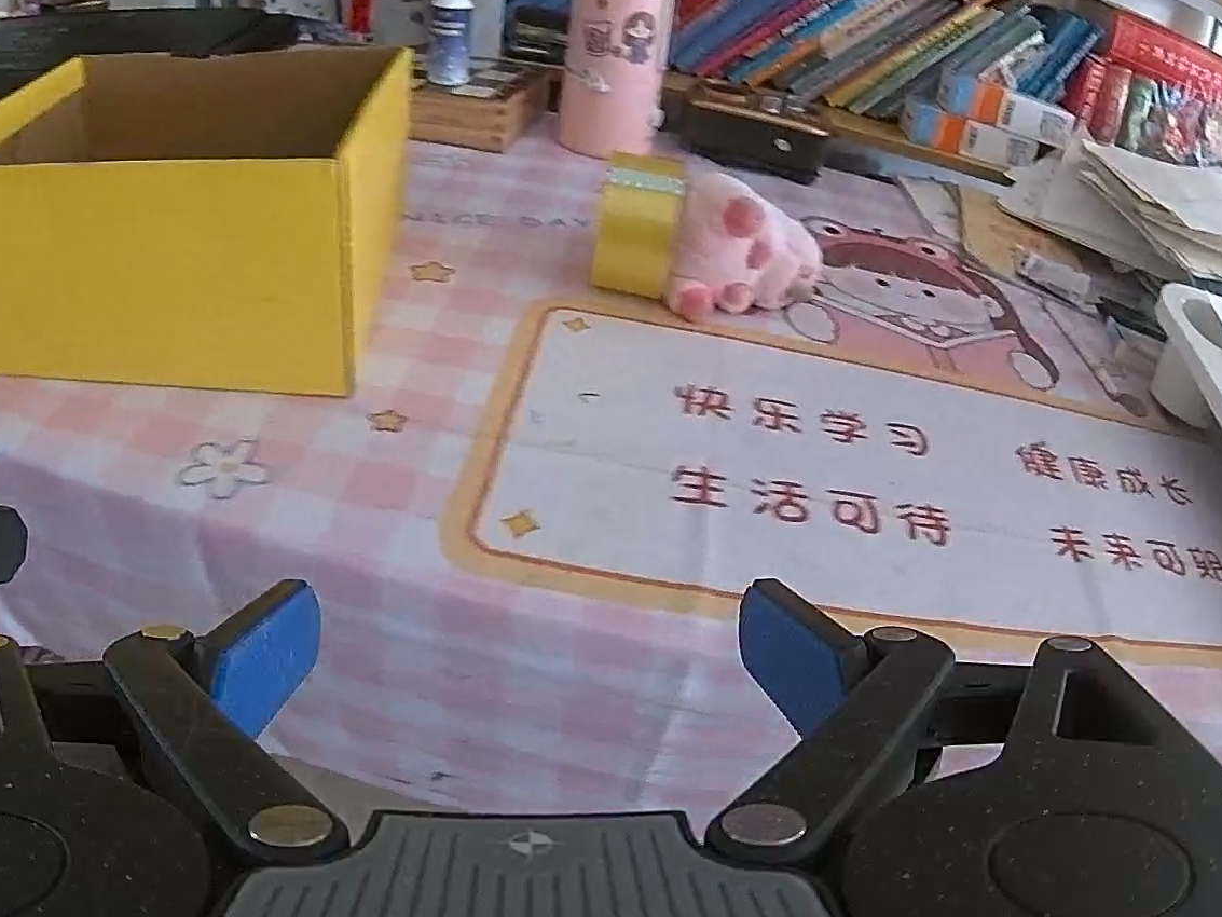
Locate a pink cylinder holder with one point.
Answer:
<617, 56>
is there a yellow tape roll here
Yes or no?
Answer:
Yes.
Give the pixel coordinates of a pink plush paw.
Answer:
<744, 256>
Where in the image can you see a black case?
Answer:
<755, 132>
